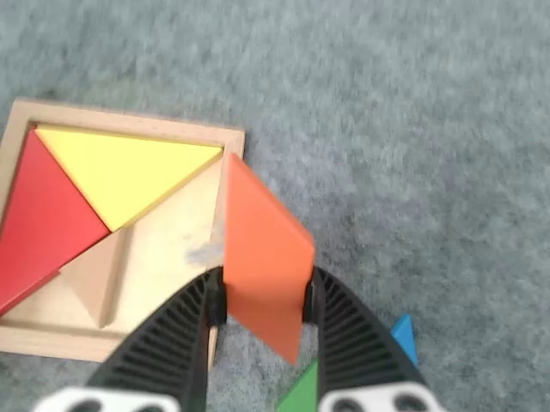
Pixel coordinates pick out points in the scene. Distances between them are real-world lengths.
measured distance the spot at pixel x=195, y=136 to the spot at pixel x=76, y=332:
11.2 centimeters
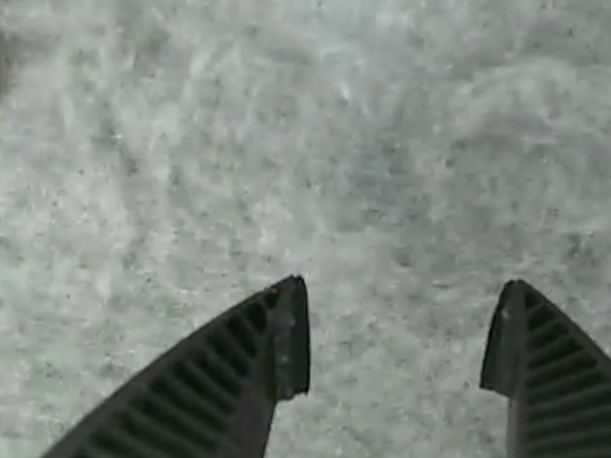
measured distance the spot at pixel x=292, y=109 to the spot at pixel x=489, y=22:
4.0 centimeters
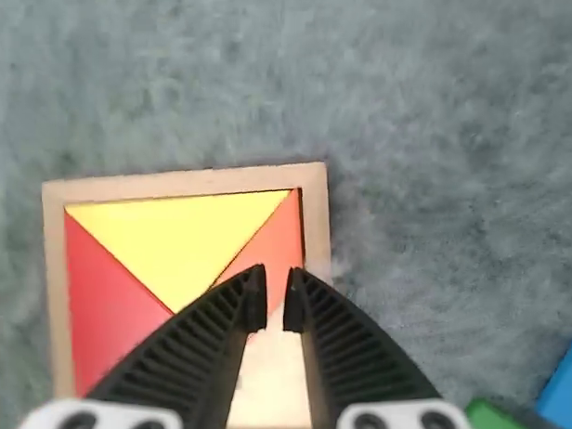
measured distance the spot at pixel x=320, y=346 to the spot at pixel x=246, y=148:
10.5 centimeters
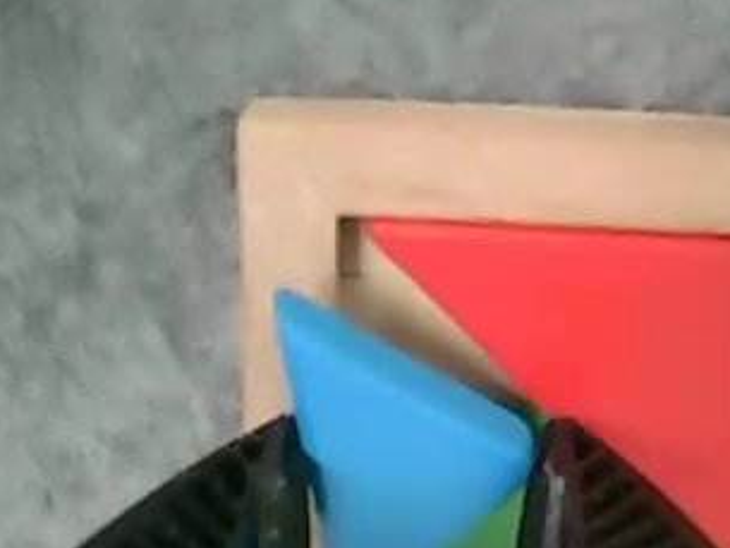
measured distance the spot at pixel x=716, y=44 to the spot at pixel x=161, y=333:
7.1 centimeters
